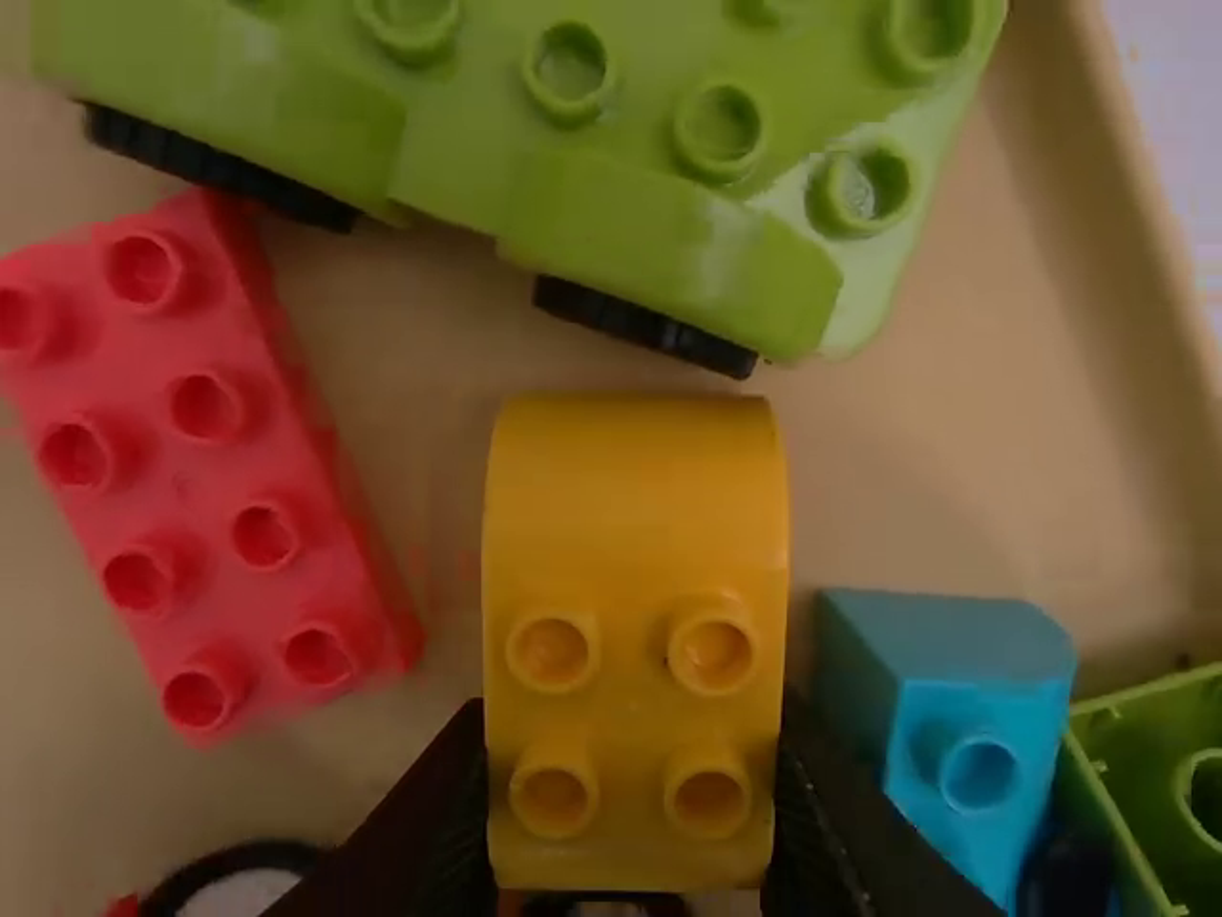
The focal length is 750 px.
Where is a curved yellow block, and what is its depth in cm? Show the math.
Pixel: (634, 499)
Opposite edges: (484, 642), (785, 642)
Size in pixels = 785 - 484 = 301 px
Physical size ≈ 3.1 cm
Distance from the camera = focal length * physical size / size in pixels = 750 * 3.1 / 301 = 7.7 cm
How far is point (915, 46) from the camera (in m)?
0.071
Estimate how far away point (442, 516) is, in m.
0.102
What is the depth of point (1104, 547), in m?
0.104
